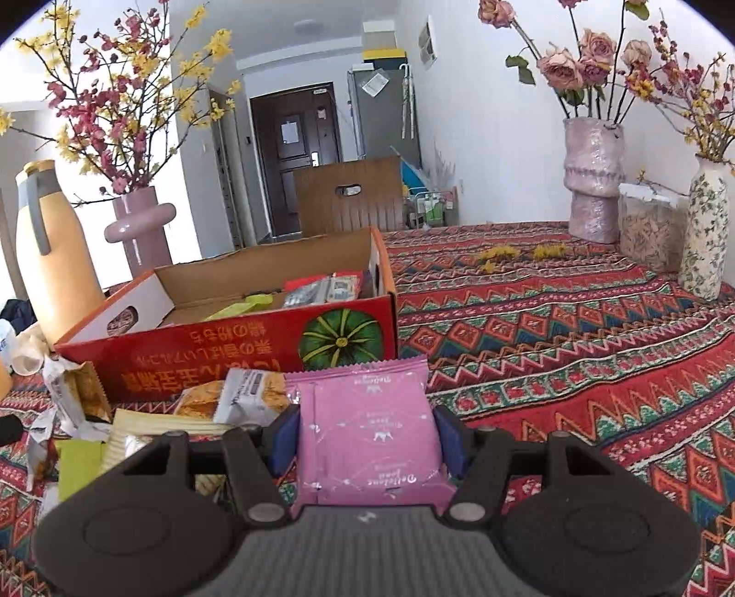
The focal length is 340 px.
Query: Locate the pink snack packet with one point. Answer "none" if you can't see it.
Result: (368, 432)
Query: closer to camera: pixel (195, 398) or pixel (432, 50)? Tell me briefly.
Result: pixel (195, 398)
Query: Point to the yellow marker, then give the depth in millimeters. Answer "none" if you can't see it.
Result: none
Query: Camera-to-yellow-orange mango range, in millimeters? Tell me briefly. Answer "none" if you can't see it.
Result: none
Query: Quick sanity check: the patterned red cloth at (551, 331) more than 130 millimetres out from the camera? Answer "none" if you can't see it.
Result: yes
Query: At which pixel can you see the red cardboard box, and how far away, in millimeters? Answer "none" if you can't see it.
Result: (257, 342), 227 millimetres
